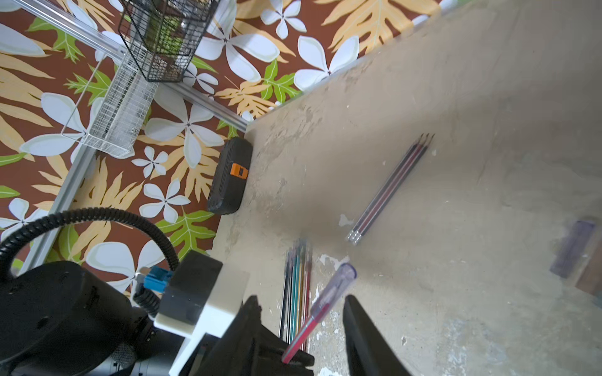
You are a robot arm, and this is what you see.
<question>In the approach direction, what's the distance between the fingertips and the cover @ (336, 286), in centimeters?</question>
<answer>About 2.0 cm.</answer>
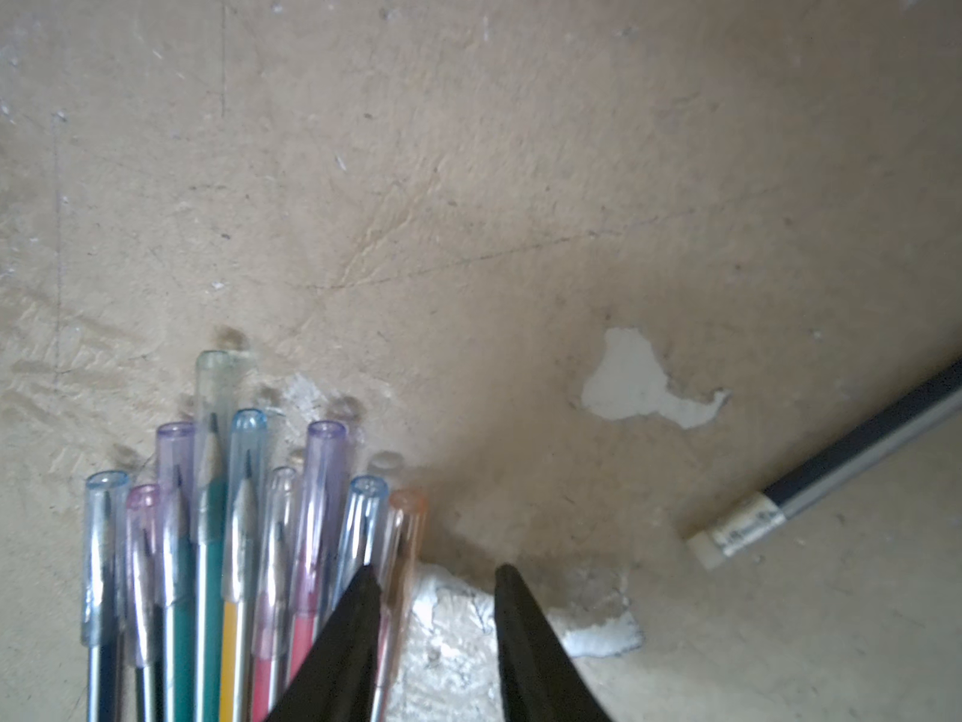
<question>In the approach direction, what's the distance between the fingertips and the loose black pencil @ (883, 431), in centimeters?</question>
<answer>About 0.9 cm.</answer>
